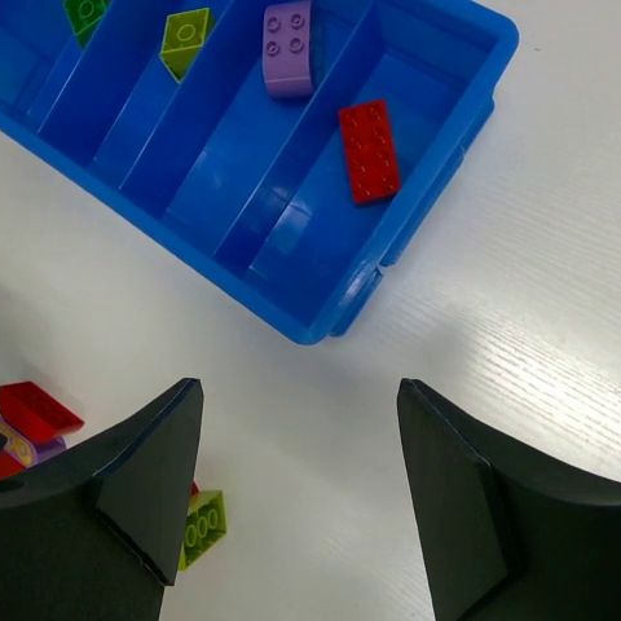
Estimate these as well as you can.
1. In a Ken Burns effect going from the purple lego at (286,54) to the green brick at (188,29), does the view drift left or right?
left
2. If a box is put right beside the green brick at (188,29) on its right-hand side in the picture, is it horizontally closer to the purple lego at (286,54) than the green brick at (188,29) is?
yes
